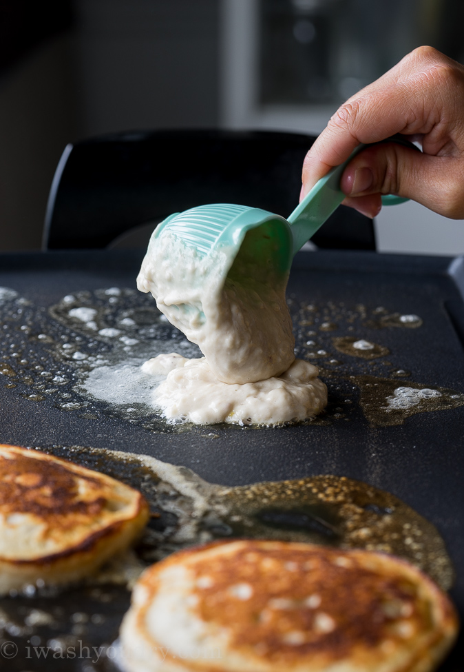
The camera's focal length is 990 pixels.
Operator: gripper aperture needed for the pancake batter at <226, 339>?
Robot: 7.4 centimeters.
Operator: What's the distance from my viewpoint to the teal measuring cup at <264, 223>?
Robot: 46.4 centimeters.
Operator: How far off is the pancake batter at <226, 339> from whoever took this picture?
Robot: 45.4 centimeters.
